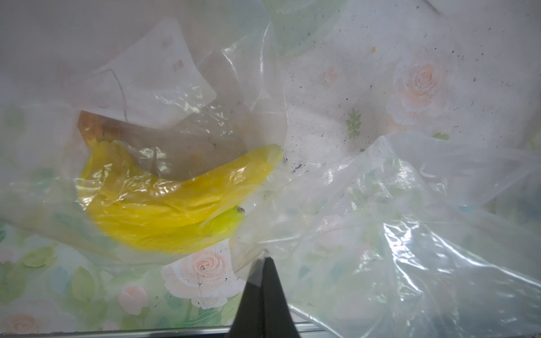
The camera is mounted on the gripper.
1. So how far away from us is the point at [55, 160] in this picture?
about 188 mm
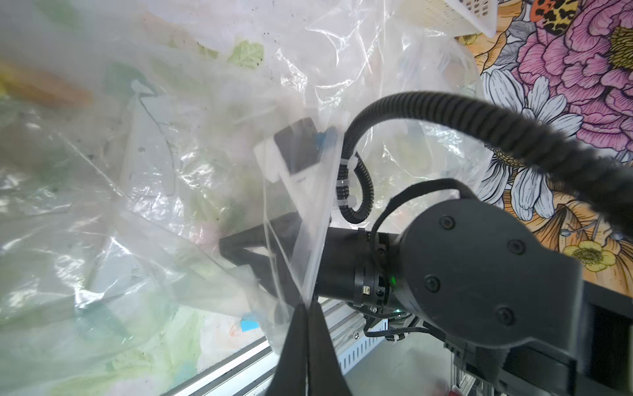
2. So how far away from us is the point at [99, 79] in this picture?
about 174 mm
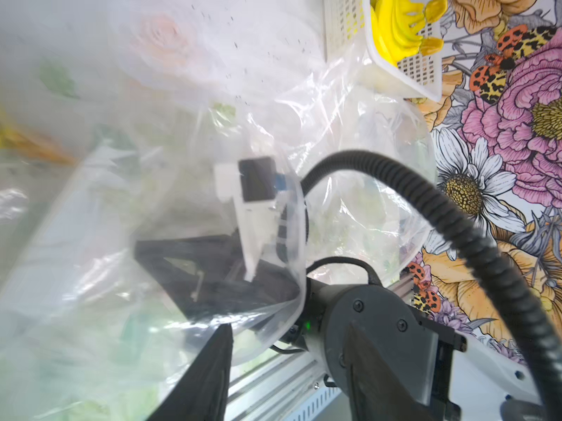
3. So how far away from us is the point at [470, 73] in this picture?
about 559 mm
